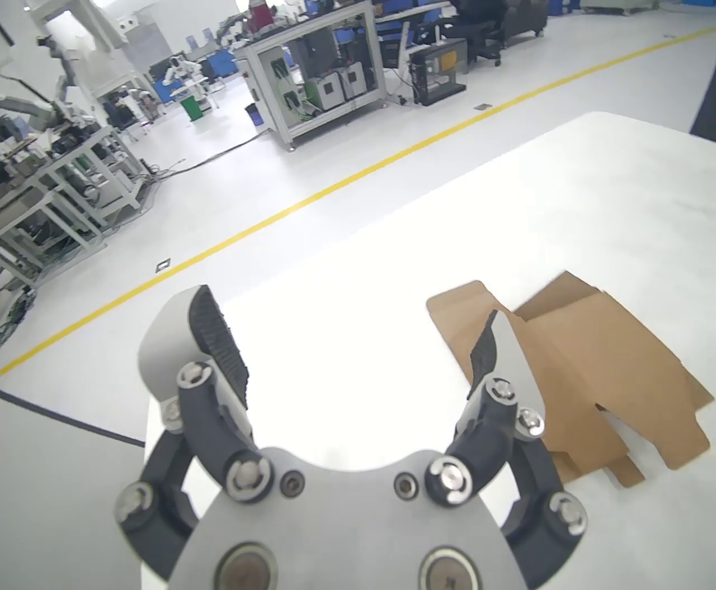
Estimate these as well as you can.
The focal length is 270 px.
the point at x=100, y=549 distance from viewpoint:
40 centimeters.
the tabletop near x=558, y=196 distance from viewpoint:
40 centimeters.
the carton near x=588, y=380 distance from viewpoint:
19 centimeters.
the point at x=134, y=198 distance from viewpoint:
293 centimeters.
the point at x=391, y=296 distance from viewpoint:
38 centimeters.
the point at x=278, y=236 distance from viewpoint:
182 centimeters.
